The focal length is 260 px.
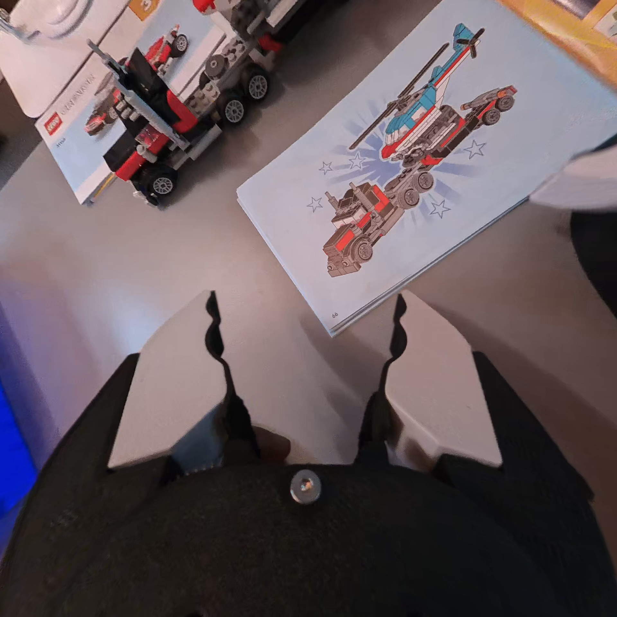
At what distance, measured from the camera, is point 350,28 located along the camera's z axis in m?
0.184

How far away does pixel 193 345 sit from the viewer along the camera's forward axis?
89 mm

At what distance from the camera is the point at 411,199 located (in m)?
0.160

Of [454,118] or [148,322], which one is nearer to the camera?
[454,118]

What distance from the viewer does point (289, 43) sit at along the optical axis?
0.198 metres

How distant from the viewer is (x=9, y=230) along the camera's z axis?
28.3cm

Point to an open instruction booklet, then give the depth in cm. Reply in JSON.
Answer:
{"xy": [417, 160], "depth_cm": 16.1}

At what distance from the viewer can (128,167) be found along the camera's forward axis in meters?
0.191

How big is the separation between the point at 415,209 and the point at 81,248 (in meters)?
0.296

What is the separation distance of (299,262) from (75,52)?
345mm

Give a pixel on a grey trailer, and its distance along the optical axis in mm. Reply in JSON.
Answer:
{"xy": [233, 83], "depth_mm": 189}

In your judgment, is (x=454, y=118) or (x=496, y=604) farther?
(x=454, y=118)

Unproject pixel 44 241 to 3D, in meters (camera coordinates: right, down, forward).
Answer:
(-0.269, -0.068, 0.264)

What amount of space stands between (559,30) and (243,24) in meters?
0.185

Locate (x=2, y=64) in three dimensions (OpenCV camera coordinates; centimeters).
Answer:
(-36.4, -29.0, 30.8)

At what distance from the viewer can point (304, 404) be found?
0.561ft

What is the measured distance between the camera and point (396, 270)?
0.160 m

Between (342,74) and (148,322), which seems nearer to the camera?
(342,74)

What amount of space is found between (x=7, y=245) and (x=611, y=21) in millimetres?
505
